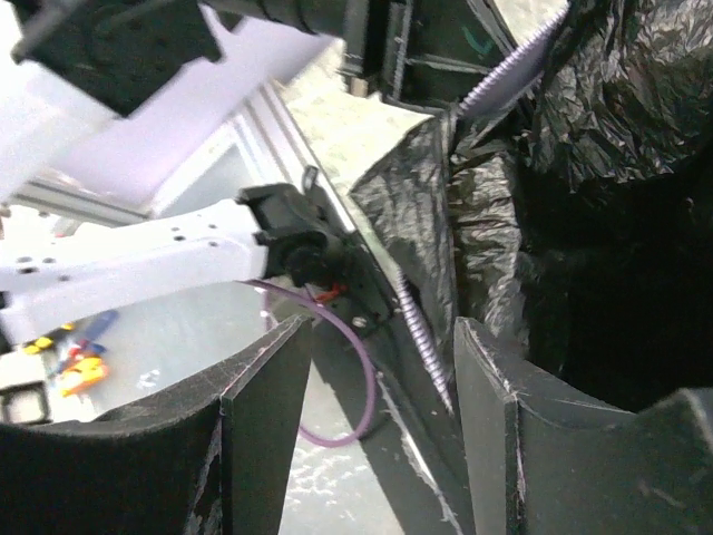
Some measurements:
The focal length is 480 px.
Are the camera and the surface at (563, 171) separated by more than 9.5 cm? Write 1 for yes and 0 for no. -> 1
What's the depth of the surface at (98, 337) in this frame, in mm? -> 781 mm.
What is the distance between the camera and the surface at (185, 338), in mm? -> 688 mm.
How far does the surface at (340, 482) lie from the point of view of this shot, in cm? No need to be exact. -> 53 cm.
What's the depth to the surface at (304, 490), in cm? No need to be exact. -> 55 cm.
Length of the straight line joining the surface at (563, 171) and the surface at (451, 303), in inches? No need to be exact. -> 3 in.
